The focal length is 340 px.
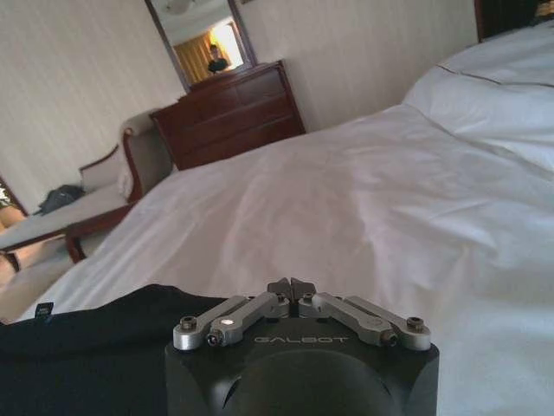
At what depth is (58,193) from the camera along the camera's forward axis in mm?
3334

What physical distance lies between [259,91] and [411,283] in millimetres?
2425

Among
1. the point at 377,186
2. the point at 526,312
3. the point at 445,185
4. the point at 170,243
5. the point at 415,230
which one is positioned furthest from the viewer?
the point at 170,243

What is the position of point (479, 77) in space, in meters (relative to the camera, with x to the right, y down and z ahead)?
(0.494, -0.319, 0.804)

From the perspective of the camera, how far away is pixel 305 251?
0.54 meters

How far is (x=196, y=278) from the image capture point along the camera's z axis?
1.943 ft

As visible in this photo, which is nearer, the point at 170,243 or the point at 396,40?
the point at 170,243

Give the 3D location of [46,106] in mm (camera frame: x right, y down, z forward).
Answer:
(-2186, -1009, 3235)

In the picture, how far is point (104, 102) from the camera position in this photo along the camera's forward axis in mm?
3180

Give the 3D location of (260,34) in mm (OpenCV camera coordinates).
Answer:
(-101, -1485, 2834)

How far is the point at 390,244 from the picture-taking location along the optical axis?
0.47 meters

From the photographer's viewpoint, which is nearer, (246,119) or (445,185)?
(445,185)

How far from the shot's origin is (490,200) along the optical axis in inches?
18.52

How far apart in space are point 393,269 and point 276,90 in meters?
2.37

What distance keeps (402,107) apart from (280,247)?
0.84 meters

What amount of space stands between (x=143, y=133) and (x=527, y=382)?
2826 mm

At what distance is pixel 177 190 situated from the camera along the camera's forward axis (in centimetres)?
118.0

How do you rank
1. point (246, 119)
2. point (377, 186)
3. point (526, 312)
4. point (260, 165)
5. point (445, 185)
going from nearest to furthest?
point (526, 312)
point (445, 185)
point (377, 186)
point (260, 165)
point (246, 119)

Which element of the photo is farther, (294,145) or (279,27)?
(279,27)

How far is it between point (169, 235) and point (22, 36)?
10.995 ft

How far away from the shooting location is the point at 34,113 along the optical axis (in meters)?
3.28

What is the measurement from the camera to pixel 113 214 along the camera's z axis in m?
1.48

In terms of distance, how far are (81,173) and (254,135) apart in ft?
6.36
